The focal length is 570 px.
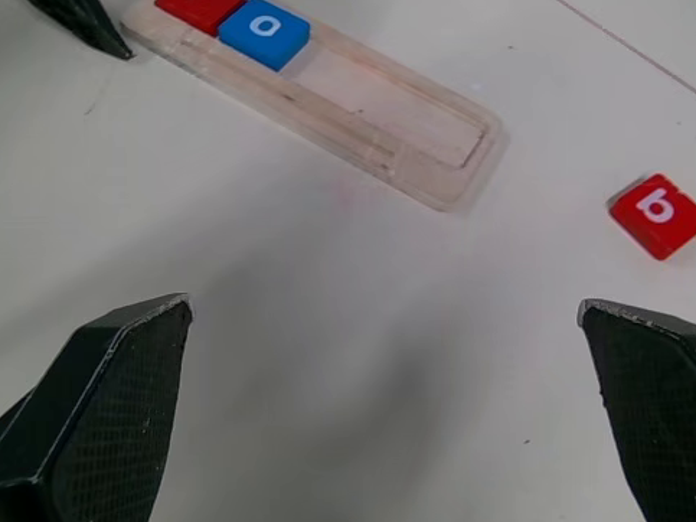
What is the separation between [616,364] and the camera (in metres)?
0.090

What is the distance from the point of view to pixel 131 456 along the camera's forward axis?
74mm

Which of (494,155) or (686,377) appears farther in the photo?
(494,155)

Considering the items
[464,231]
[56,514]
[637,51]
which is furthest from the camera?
[637,51]

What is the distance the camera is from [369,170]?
24.7 centimetres

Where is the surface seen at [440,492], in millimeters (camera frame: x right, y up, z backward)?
(29, -73, -177)

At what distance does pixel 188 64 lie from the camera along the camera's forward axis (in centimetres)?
25.3

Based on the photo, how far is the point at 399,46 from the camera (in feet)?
0.928

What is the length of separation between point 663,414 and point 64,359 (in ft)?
0.256

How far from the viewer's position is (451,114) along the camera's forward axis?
0.270 m

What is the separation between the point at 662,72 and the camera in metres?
0.309

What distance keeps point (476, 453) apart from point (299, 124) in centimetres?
15.1

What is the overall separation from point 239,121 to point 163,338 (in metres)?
0.180

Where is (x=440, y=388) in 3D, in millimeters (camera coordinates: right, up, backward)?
(32, -44, -195)

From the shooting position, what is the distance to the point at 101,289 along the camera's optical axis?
19.8 cm

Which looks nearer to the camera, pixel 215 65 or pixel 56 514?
pixel 56 514

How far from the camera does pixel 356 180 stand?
0.801ft

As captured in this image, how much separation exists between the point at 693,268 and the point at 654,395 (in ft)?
0.642

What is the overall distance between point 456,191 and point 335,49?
9.1 centimetres

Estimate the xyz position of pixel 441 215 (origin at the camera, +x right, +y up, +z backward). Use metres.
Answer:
(0.039, 0.019, -0.239)

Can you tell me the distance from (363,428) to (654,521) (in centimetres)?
11.3

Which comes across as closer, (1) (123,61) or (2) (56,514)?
(2) (56,514)

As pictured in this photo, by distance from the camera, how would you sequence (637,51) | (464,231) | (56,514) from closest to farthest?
1. (56,514)
2. (464,231)
3. (637,51)
